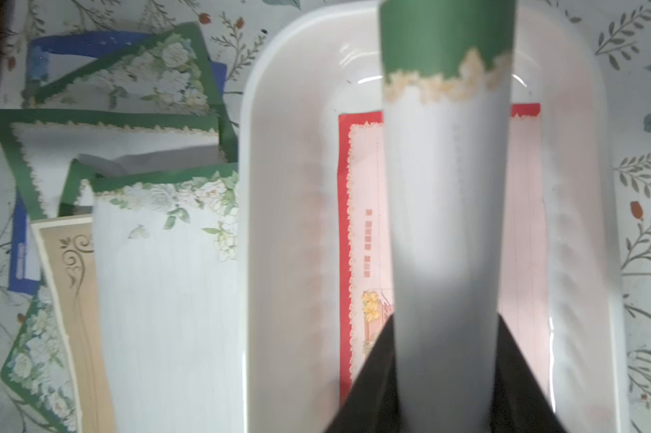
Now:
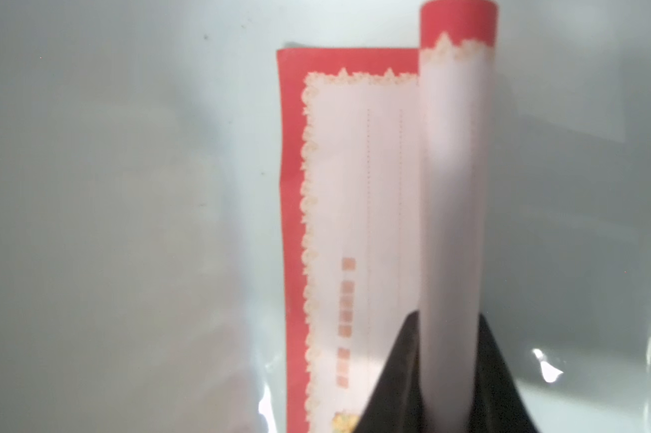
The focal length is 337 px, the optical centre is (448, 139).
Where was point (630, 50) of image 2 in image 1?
[525, 131]
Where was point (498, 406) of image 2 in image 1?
on the gripper
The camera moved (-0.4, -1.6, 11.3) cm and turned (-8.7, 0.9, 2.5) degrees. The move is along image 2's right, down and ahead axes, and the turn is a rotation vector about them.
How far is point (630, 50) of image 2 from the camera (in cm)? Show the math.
In image 1: (525, 131)
Lens distortion: small
With the camera's turn undone = (525, 131) rotated by (8.7, -0.9, -2.5) degrees = (519, 76)
Disparity in x = 519 - 630 = -111 px
Pixels from centre = 519 - 448 = 71 px
Depth = (focal length * move right - pixels from centre * move ahead) / disparity = (337 * (-0.4) - 71 * 11.3) / (-111) = (-134.8 - 802.3) / (-111) = -937.1 / (-111) = 8.4 cm
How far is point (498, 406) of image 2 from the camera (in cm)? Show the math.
In image 1: it moves with the camera, so can't triangulate
Depth: about 6.0 cm
